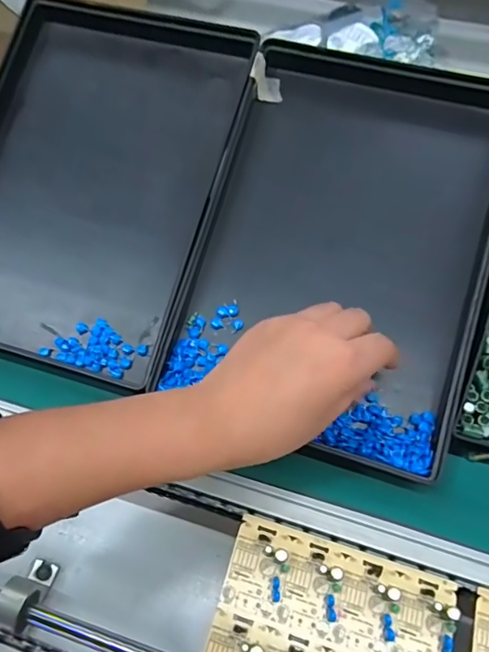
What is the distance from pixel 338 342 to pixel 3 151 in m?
0.33

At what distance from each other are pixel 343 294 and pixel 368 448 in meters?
0.12

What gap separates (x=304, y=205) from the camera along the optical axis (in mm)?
393

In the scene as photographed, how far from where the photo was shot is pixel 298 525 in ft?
1.05

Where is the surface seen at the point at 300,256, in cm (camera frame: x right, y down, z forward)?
(4.0, -5.0, 38.8)

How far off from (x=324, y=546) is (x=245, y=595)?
6.0 centimetres

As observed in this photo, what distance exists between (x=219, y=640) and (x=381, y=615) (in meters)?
0.10

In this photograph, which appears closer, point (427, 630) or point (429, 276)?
point (427, 630)

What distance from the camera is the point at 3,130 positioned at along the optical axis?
16.14 inches

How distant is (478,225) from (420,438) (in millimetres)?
161

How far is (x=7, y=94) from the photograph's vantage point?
410 mm

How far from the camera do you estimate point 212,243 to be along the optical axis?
38.0cm

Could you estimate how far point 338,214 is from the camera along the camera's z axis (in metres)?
0.40

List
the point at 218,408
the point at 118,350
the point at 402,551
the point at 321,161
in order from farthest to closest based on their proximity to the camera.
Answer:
the point at 321,161 → the point at 118,350 → the point at 402,551 → the point at 218,408

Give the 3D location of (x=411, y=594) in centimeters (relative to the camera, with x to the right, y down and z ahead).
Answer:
(10.3, 16.7, 30.4)

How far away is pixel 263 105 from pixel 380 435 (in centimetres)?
26.6

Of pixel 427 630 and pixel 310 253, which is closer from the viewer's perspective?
pixel 427 630

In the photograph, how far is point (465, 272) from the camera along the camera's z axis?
37.5 centimetres

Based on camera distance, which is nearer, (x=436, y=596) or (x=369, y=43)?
(x=436, y=596)

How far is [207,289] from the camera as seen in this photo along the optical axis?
0.37 meters

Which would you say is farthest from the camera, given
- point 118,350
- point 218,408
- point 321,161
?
point 321,161

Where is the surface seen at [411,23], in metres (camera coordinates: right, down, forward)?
(0.211, -0.383, 0.715)

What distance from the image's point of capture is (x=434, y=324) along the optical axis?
0.37m
